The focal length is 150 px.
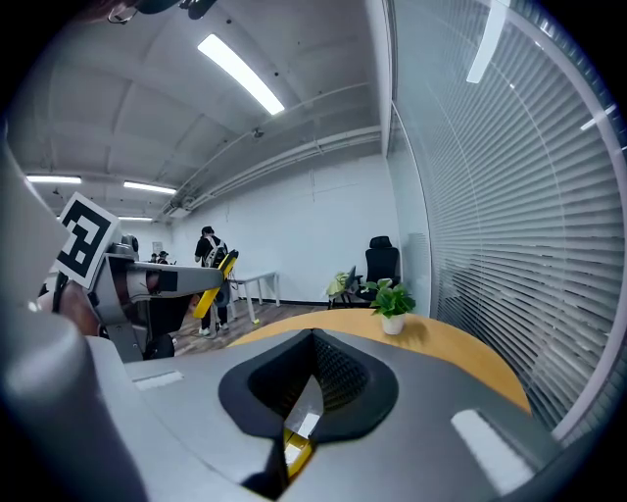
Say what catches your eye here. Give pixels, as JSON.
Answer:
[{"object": "knife", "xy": [206, 301]}]

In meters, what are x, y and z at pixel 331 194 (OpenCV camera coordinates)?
(0.322, -1.028, 2.576)

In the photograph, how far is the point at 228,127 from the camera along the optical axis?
6.987 ft

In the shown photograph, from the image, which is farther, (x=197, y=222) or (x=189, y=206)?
(x=197, y=222)

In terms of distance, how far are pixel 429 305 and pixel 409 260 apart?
731 millimetres

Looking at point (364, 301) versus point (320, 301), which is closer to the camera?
point (364, 301)

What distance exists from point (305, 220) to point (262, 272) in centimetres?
137.6

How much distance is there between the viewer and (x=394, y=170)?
1.673 m

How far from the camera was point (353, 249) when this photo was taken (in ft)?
8.147

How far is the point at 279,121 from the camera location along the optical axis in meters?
2.070

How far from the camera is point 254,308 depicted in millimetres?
2906

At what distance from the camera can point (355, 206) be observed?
242.9 centimetres

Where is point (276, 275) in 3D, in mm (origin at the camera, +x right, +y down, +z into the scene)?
(-773, 495, 3018)

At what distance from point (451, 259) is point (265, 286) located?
3278 mm

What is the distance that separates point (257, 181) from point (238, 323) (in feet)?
9.906

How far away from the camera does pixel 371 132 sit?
1795 mm

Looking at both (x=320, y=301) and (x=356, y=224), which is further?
(x=320, y=301)

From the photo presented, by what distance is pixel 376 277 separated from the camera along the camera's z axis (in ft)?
6.910
